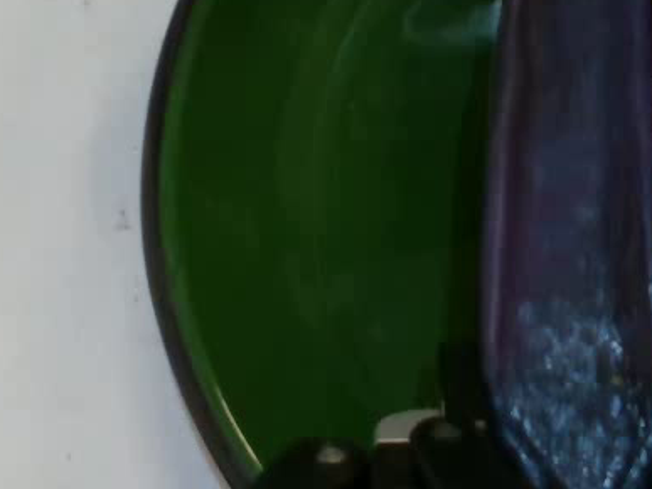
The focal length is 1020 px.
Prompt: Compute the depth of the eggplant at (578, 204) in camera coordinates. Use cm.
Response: That's 17.8cm.

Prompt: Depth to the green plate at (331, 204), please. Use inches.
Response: Around 9.1in.

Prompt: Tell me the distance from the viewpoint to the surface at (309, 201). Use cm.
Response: The camera is 23.0cm from the surface at (309, 201).

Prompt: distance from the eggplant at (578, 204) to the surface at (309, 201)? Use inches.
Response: About 2.8in apart.

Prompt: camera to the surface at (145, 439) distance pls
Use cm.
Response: Roughly 22.7cm.

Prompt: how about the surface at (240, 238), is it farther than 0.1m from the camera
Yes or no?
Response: Yes.

